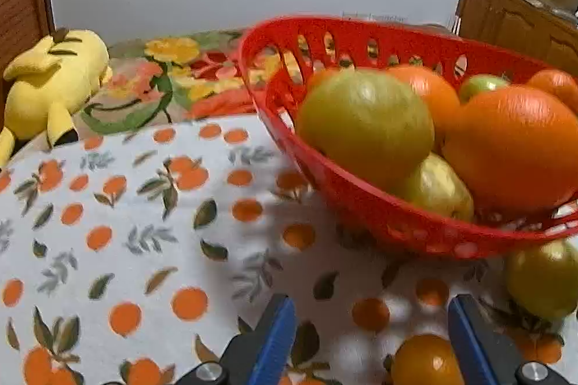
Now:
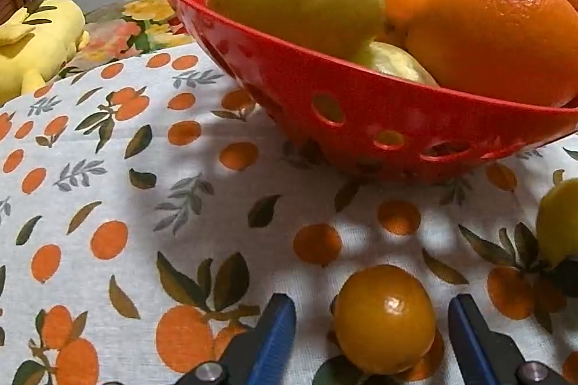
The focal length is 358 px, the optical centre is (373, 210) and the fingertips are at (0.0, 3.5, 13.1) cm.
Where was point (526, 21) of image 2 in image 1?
[541, 142]
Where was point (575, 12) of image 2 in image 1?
out of view
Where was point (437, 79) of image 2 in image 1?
[469, 186]
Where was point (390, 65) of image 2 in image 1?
[434, 179]
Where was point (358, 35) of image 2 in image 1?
[416, 161]
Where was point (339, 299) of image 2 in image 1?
[394, 360]
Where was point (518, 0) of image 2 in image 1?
[535, 124]
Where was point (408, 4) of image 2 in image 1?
[444, 114]
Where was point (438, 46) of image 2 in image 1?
[471, 157]
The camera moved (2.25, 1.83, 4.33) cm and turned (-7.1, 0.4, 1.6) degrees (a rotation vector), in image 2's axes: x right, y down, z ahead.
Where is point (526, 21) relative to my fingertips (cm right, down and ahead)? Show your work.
Match in image 1: (541, 142)
Lens distortion: too large to triangulate
Estimated depth ≈ 12.1 cm
Right of the camera ≈ 6.2 cm
Down from the camera ≈ -7.7 cm
From the fingertips = (right, down, depth) - fingertips = (6.2, -7.7, 12.1) - (0.0, 3.5, 13.1) = (6.2, -11.2, -1.0) cm
Between the fingers? no
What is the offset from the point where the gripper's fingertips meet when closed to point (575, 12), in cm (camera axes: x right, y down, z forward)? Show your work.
Match in image 1: out of view, so can't triangulate
Estimated depth ≈ 13.1 cm
Right of the camera ≈ 9.7 cm
Down from the camera ≈ -9.5 cm
From the fingertips = (right, down, depth) - fingertips = (9.7, -9.5, 13.1) - (0.0, 3.5, 13.1) = (9.7, -13.0, 0.0) cm
Between the fingers? no
